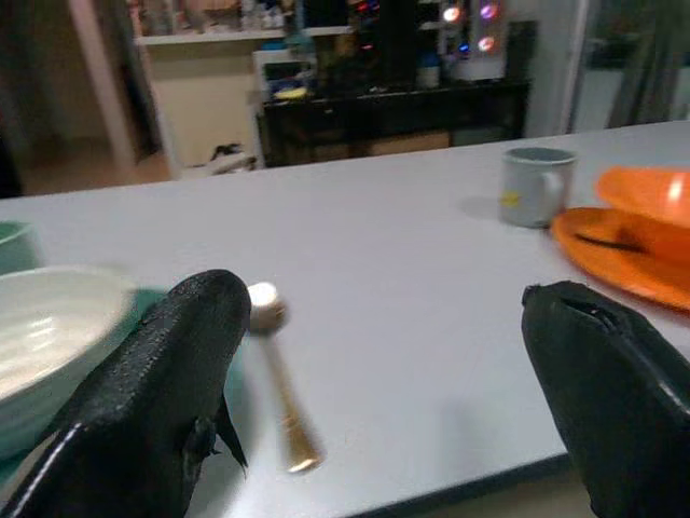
If the photo were rotated a quarter turn counterclockwise, would the mug end up nearer the top or bottom?
1) top
2) bottom
1) top

Is a small rightward camera yaw a good way to centre the mug?
1) yes
2) no
1) yes

